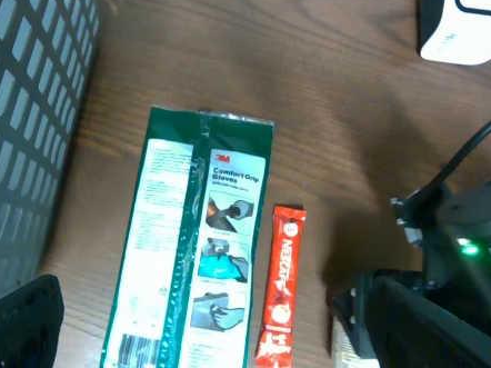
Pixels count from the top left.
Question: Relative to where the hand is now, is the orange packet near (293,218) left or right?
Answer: Right

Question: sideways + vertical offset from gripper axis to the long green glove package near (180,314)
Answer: 2.9 cm left / 20.3 cm down

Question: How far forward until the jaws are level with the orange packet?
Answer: Roughly 24.7 cm

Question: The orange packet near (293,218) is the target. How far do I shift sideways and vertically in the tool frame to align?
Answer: 8.7 cm right / 14.2 cm down

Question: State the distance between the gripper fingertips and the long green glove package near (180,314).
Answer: Roughly 27.0 cm

